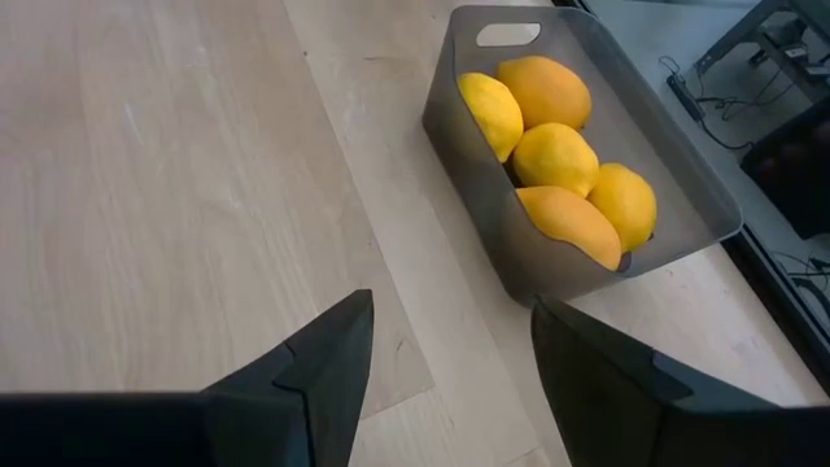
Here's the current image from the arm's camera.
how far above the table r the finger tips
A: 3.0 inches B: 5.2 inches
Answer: B
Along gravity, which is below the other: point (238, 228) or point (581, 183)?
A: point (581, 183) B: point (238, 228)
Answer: B
